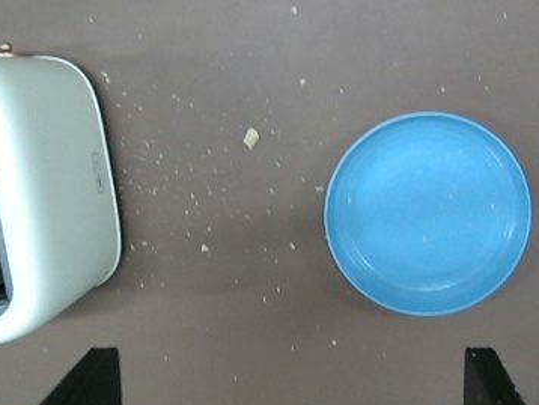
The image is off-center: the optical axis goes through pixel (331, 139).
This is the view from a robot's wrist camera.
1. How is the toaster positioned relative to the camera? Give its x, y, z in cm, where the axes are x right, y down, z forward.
(-23.9, -1.0, 42.3)
